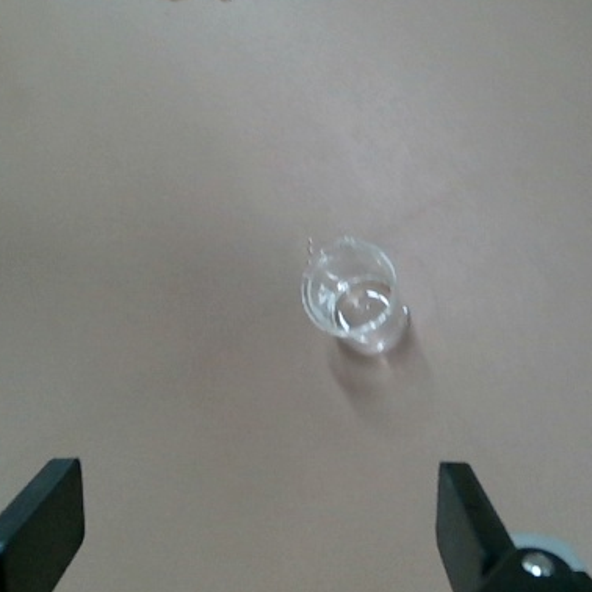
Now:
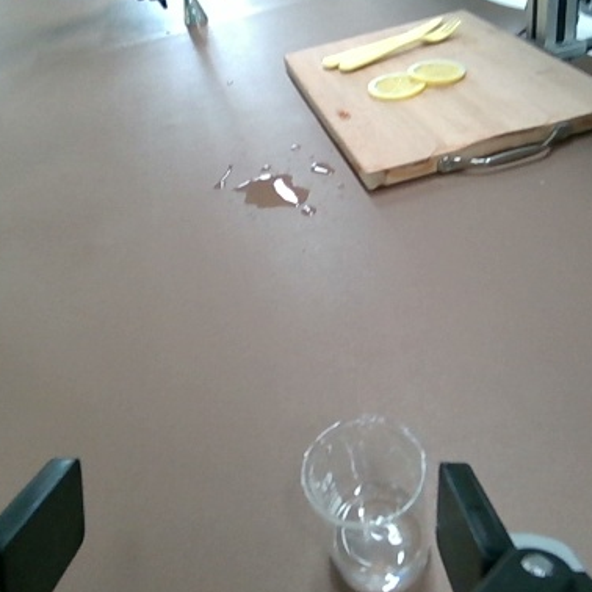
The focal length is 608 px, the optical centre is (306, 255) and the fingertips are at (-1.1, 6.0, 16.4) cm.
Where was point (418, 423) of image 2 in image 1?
[380, 209]
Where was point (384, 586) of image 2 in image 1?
[379, 348]
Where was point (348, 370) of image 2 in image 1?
[310, 172]
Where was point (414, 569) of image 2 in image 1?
[398, 330]
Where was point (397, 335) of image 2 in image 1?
[345, 125]
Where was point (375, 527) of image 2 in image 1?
[363, 307]
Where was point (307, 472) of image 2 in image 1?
[306, 298]
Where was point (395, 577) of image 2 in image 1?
[386, 341]
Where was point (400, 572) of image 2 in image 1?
[389, 337]
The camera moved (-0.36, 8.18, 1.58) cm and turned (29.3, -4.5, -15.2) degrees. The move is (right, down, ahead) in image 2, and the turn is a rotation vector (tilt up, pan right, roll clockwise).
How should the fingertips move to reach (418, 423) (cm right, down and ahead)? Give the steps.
In image 1: (380, 209)
Lens distortion: small
Without the rotation = (380, 209) rotated by (-29.3, 4.5, 15.2) degrees = (406, 568)
Parallax in y = 568 − 423 = 145 px
Pixels from centre = 568 − 255 = 313 px
Depth = (focal length × move down − pixels from centre × move ahead) / parallax = (608 × 8.18 − 313 × 1.58) / 145 = (4973.44 − 494.54) / 145 = 4478.9 / 145 = 30.9 cm
Right of the camera = (x − centre x) × depth / focal length = (418 − 306) × 30.9 / 608 = 5.7 cm
Down from the camera = (y − centre y) × depth / focal length = (423 − 255) × 30.9 / 608 = 8.5 cm
From the fingertips = (right, down, depth) − fingertips = (5.7, 8.5, 30.9) − (-1.1, 6.0, 16.4) = (6.8, 2.5, 14.5) cm
Between the fingers? no
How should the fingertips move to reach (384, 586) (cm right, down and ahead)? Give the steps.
In image 1: (379, 348)
Lens distortion: small
Without the rotation = (379, 348) rotated by (-29.3, 4.5, 15.2) degrees = (370, 761)
Parallax in y = 761 − 586 = 175 px
Pixels from centre = 761 − 255 = 506 px
Depth = (focal length × move down − pixels from centre × move ahead) / parallax = (608 × 8.18 − 506 × 1.58) / 175 = (4973.44 − 799.48) / 175 = 4173.96 / 175 = 23.9 cm
Right of the camera ≈ 3.1 cm
Down from the camera ≈ 13.2 cm
From the fingertips = (right, down, depth) − fingertips = (3.1, 13.2, 23.9) − (-1.1, 6.0, 16.4) = (4.2, 7.2, 7.5) cm
Between the fingers? no
